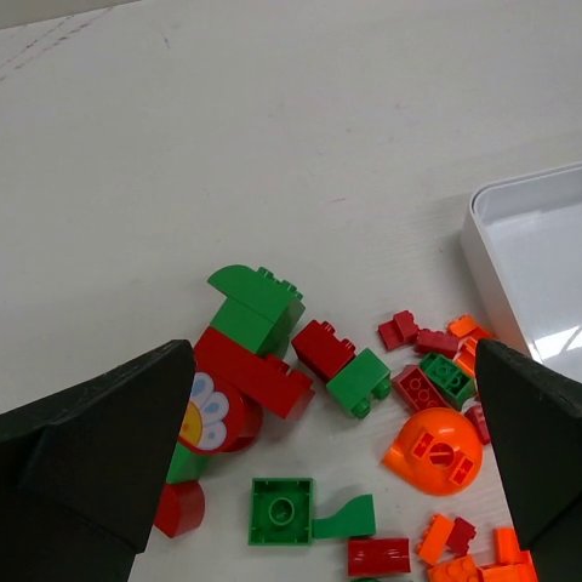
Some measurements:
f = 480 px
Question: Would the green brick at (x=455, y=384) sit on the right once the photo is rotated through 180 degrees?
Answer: no

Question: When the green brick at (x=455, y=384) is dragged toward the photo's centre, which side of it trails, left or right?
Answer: right

